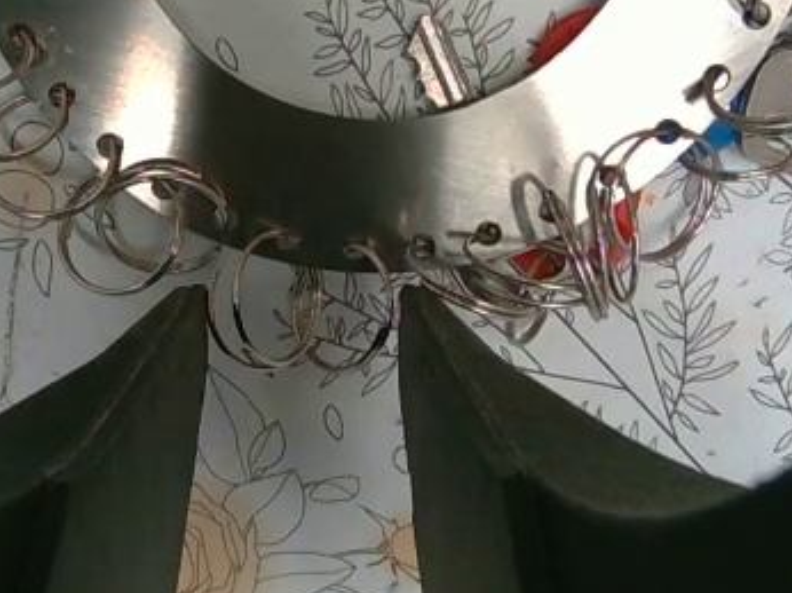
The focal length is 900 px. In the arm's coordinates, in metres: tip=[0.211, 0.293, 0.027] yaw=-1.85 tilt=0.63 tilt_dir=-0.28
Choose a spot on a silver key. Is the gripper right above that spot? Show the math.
Silver key: at (431, 49)
Spot straight below the gripper: (300, 280)
Gap right in the image ≈ 0.022 m
Gap up in the image ≈ 0.041 m
Image right, in the arm's axes = (cos(yaw), sin(yaw)) = (cos(-1.85), sin(-1.85)) = (-0.276, -0.961)
Image up, in the arm's axes = (-sin(yaw), cos(yaw)) = (0.961, -0.276)
Move = gap right * image right + gap up * image up = 0.022 * (-0.276, -0.961) + 0.041 * (0.961, -0.276) = (0.033, -0.032) m
New position = tip + move = (0.211, 0.293) + (0.033, -0.032) = (0.244, 0.261) m
Distance to move = sqrt(0.033^2 + (-0.032)^2) = 0.046 m
Lined up (within 0.02 m)? 0.046 >= 0.02, so no
